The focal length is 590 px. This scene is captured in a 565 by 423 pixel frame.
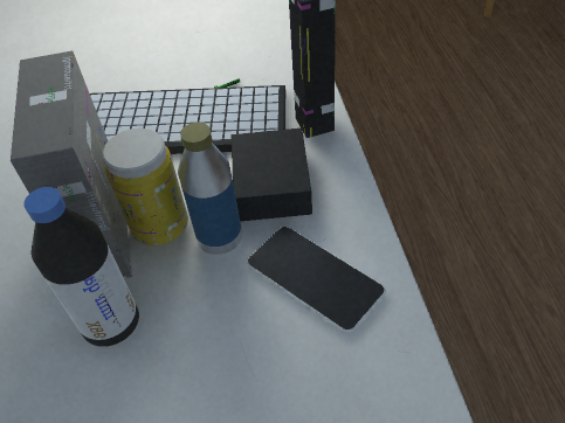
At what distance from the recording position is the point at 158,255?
69.8 cm

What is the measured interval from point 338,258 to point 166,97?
0.382 meters

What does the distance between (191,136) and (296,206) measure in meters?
0.180

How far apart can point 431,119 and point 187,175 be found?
4.864 ft

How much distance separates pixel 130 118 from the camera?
0.843m

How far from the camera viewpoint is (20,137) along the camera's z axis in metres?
0.541

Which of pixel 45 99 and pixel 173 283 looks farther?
pixel 173 283

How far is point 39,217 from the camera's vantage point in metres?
0.489

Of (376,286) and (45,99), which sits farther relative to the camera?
(376,286)

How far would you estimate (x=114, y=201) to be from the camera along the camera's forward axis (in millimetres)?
673

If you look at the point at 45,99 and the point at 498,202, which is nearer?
the point at 45,99

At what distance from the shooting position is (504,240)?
1.596 meters

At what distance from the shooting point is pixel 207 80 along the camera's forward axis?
921mm

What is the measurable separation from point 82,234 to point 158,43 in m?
0.565

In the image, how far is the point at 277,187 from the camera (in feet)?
2.296

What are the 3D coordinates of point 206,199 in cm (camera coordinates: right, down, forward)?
(-8.0, -1.3, 62.0)

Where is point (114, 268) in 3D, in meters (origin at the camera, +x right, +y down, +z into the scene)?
(-0.164, 0.055, 0.569)
